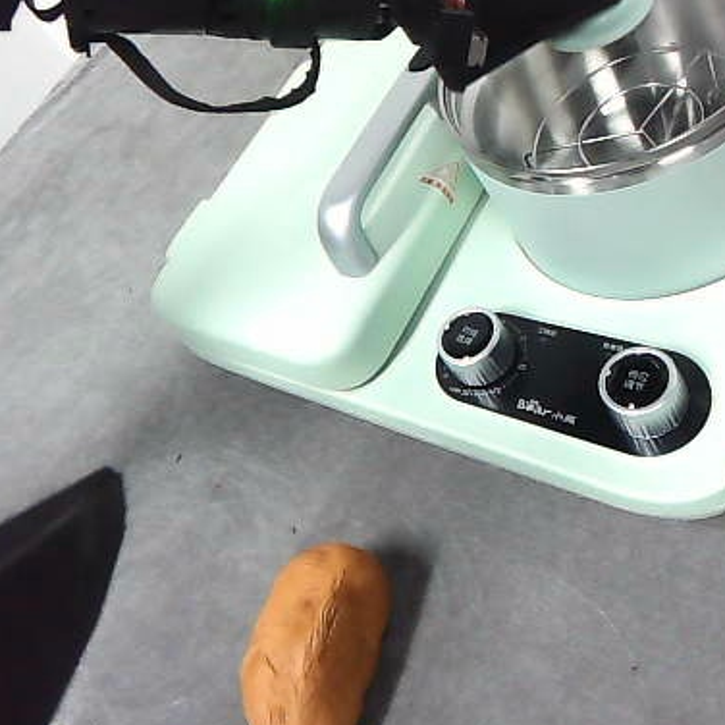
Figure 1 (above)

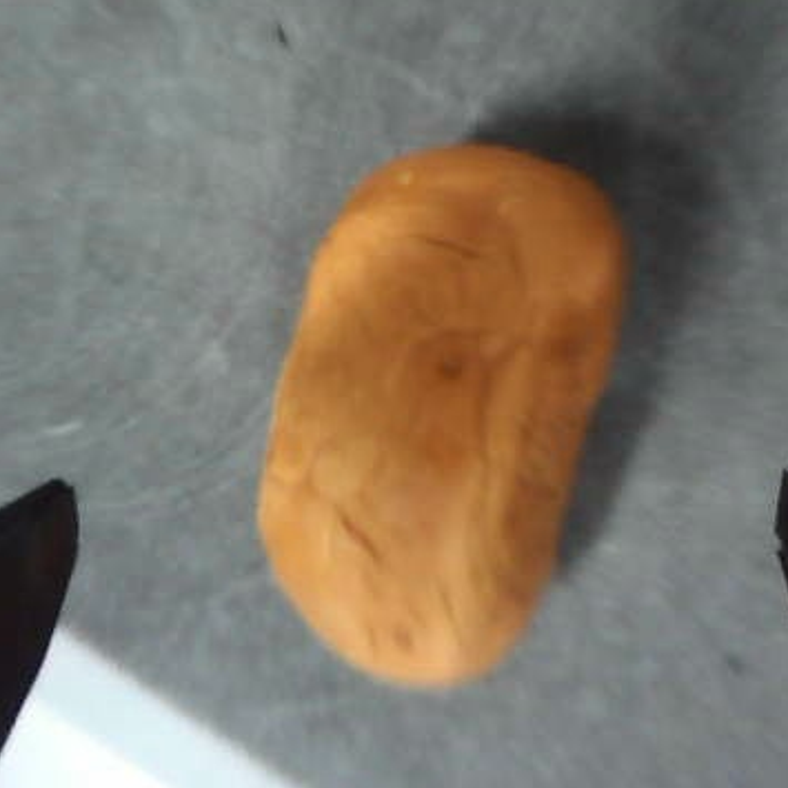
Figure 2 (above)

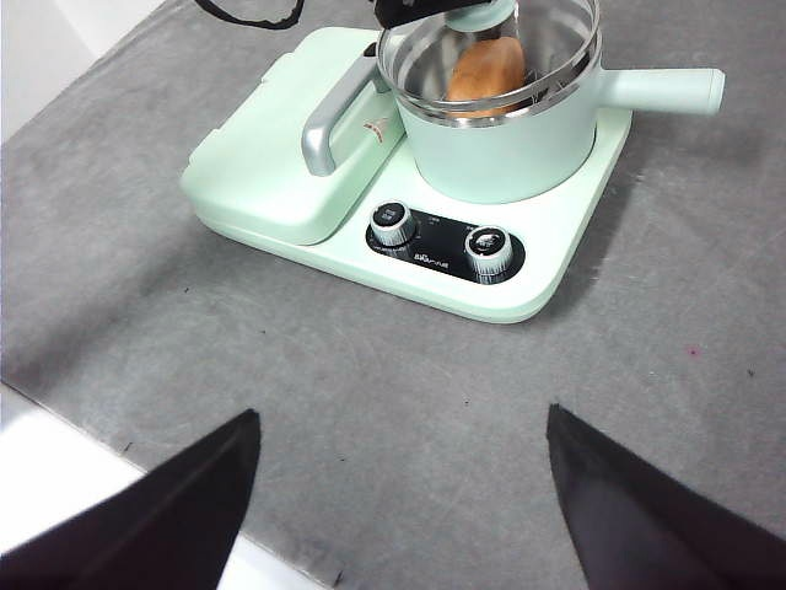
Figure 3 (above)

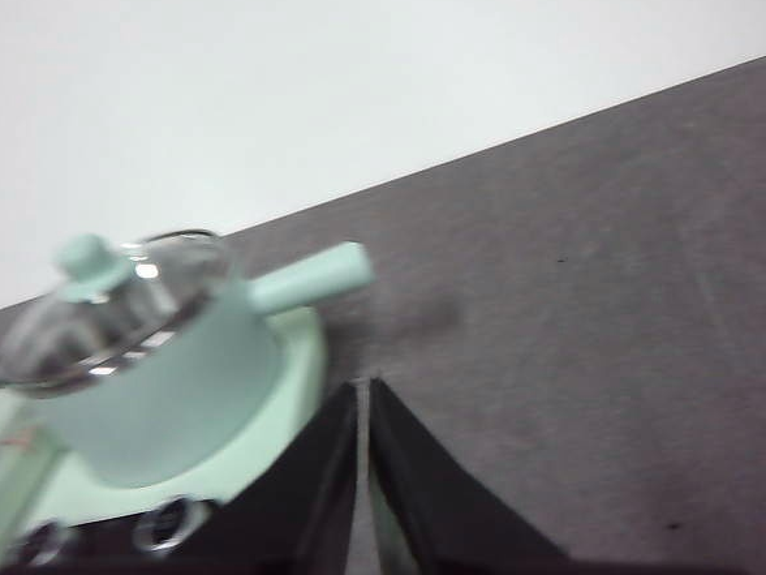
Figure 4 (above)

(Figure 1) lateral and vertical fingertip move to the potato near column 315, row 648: Left: 4.9 centimetres, down: 21.2 centimetres
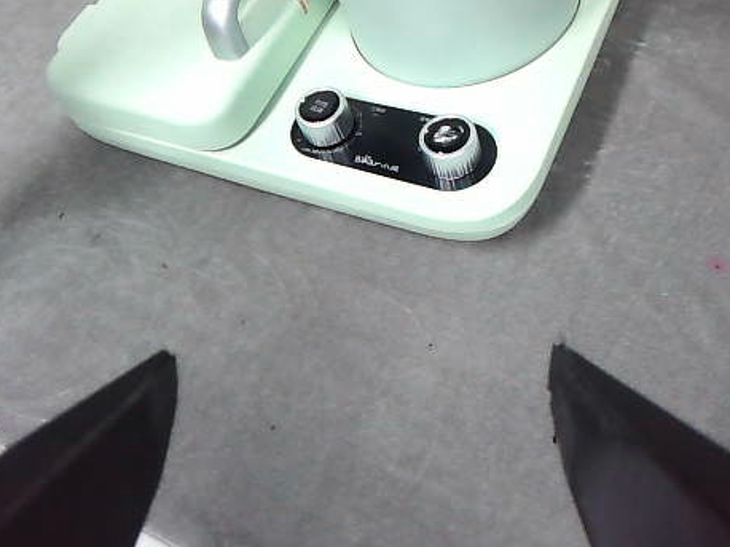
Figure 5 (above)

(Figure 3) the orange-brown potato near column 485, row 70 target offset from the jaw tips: Right: 6.1 centimetres, up: 7.7 centimetres, forward: 33.6 centimetres
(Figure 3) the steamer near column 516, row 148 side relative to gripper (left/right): Right
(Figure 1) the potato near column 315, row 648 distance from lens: 37.8 centimetres
